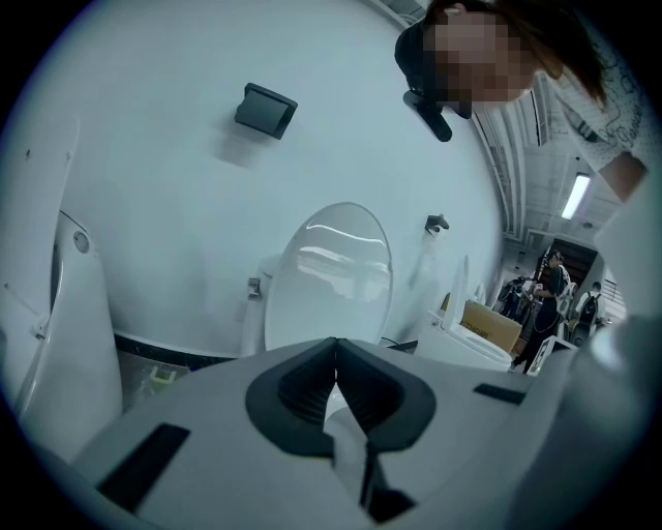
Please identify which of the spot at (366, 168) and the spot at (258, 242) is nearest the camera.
The spot at (258, 242)
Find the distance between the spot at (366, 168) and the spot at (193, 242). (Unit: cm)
73.5 centimeters
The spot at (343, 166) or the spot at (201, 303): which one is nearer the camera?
The spot at (201, 303)
